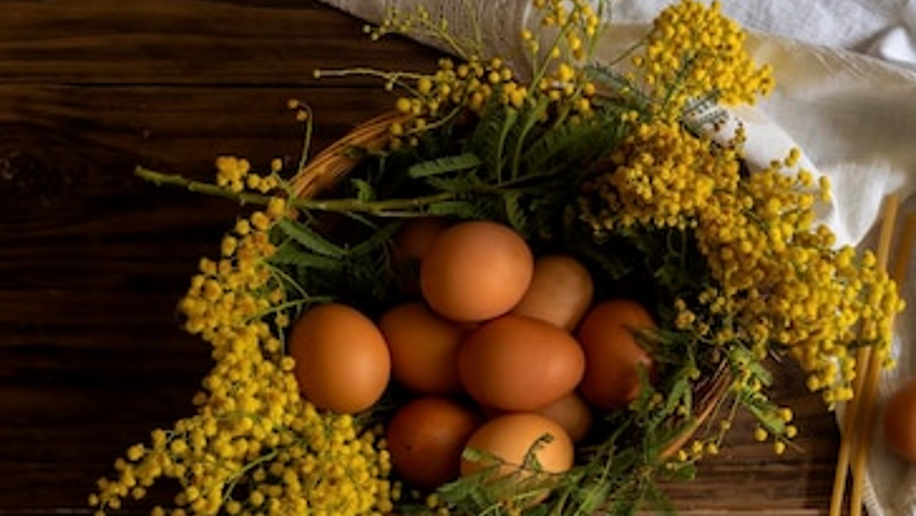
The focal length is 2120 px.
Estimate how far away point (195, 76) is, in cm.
113.6
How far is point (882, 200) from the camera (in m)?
1.120
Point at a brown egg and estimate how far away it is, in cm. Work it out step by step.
Pixel: (519, 363)
Opposite edges: (459, 366), (582, 361)
Span in pixels = √((582 − 459)² + (366 − 361)²) = 123 px
Physical span ≈ 5.5 cm
Distance = focal length × physical span ÷ span in pixels = 2120 × 5.5 ÷ 123 = 94.8 cm
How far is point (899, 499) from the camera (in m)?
1.093
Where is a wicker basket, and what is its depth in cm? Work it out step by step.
Pixel: (376, 139)
Opposite edges: (315, 154), (683, 446)
Span in pixels = √((683 − 315)² + (446 − 154)²) = 470 px
Physical span ≈ 21.5 cm
Distance = focal length × physical span ÷ span in pixels = 2120 × 21.5 ÷ 470 = 97.0 cm
